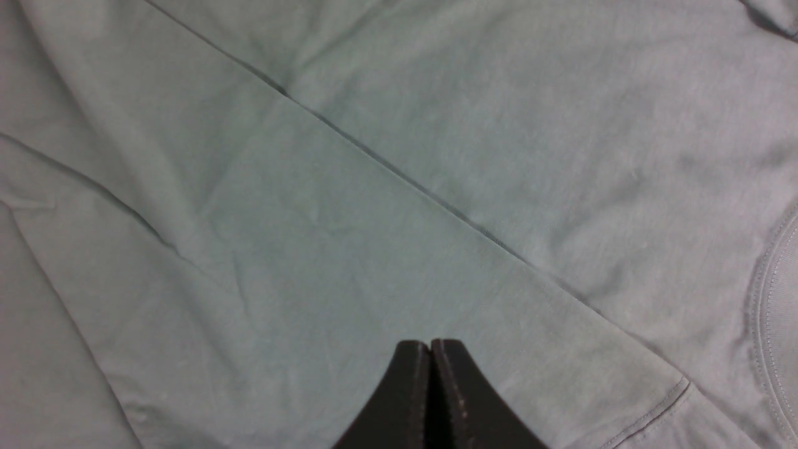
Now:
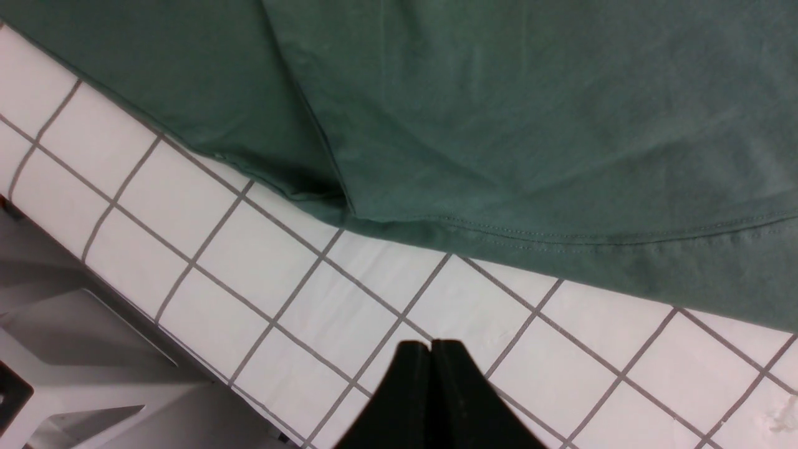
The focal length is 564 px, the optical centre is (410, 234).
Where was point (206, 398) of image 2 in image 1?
out of view
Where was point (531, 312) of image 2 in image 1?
out of view
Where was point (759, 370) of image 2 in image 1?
out of view
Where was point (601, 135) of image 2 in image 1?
hidden
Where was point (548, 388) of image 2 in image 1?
out of view
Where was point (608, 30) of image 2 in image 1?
[394, 333]
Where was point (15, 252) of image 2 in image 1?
out of view
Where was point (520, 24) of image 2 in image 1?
[321, 343]
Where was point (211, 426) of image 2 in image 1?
out of view
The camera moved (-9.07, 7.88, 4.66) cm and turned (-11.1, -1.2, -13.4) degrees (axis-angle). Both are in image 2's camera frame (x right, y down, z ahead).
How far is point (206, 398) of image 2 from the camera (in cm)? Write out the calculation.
Same point in image 1: out of view, so can't triangulate
Depth by eye ≈ 50.2 cm
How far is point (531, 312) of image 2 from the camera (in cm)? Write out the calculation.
Same point in image 1: out of view, so can't triangulate
Depth by eye ≈ 26.1 cm
